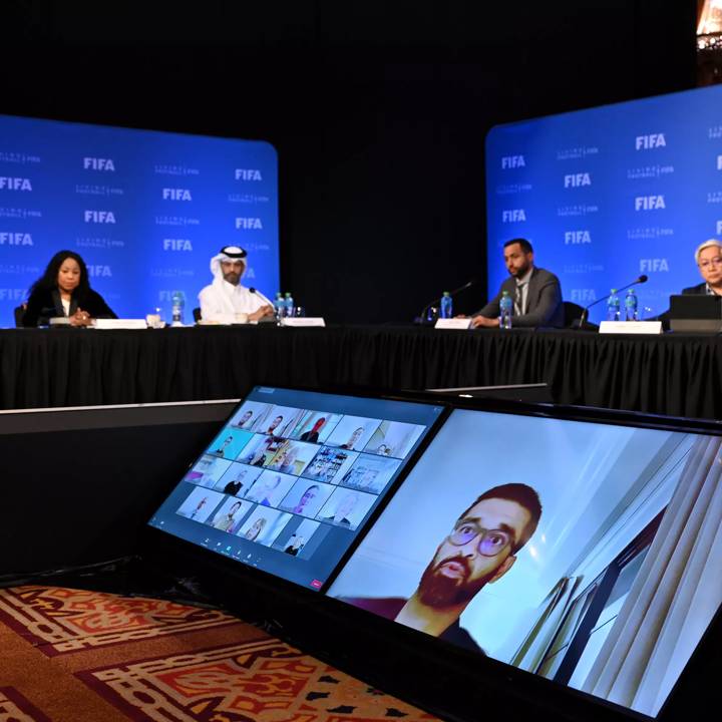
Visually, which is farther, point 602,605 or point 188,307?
point 188,307

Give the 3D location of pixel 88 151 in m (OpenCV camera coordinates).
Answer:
(-2.09, -1.60, 7.73)

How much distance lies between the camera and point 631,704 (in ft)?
3.98

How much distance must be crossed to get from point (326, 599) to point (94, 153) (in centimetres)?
665

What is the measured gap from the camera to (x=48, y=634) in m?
2.01

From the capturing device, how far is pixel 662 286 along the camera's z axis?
23.0 ft

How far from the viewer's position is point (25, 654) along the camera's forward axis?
6.21 ft

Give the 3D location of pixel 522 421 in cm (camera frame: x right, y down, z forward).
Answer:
(27, 10, 168)

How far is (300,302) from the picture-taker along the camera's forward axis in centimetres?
849

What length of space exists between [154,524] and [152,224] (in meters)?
6.01

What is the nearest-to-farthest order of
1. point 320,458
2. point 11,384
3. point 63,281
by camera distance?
point 320,458, point 11,384, point 63,281

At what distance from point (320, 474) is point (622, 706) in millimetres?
879

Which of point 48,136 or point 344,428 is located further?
point 48,136

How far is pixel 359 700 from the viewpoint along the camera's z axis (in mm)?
1641

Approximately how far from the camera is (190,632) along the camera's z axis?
2.02 meters

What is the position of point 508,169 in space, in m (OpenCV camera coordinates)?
(1.20, -1.55, 8.17)

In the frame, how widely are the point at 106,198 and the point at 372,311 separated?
2343 millimetres

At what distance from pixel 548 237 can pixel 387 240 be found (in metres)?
1.41

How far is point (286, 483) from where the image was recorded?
204 centimetres

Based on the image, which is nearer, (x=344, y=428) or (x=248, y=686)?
(x=248, y=686)

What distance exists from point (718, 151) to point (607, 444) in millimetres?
5765

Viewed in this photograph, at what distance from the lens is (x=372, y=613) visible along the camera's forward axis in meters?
1.64

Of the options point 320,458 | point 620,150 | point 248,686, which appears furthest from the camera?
point 620,150
